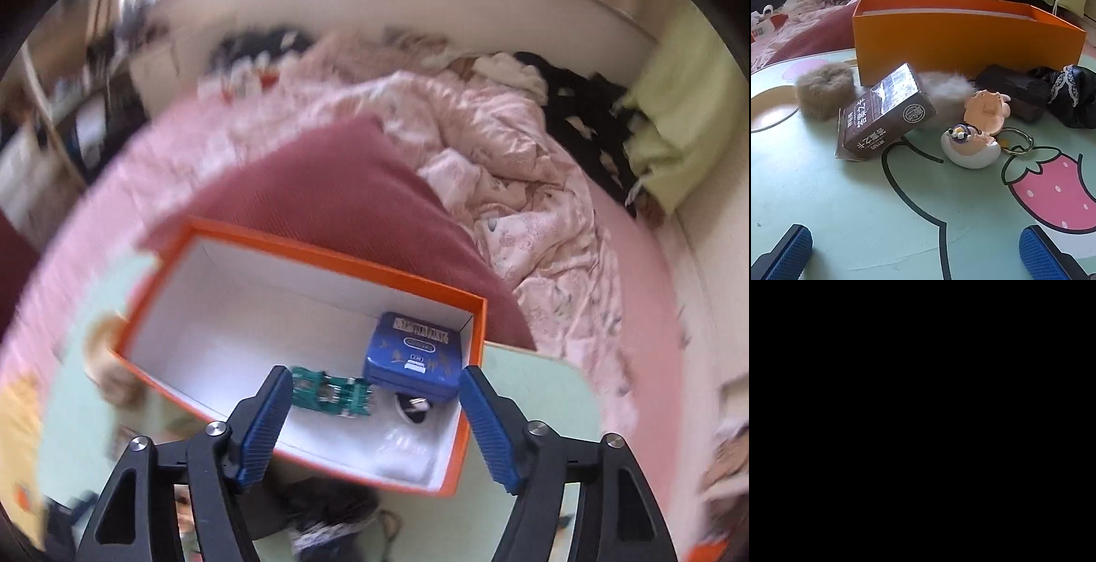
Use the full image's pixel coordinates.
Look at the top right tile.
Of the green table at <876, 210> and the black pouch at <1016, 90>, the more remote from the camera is the black pouch.
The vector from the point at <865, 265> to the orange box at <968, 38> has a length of 186 mm.
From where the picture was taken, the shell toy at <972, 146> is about 136 mm away.
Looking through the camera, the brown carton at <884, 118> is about 130 mm away.
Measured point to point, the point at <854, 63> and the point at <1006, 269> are 254 mm apart.
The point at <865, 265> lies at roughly 101 mm from the camera.
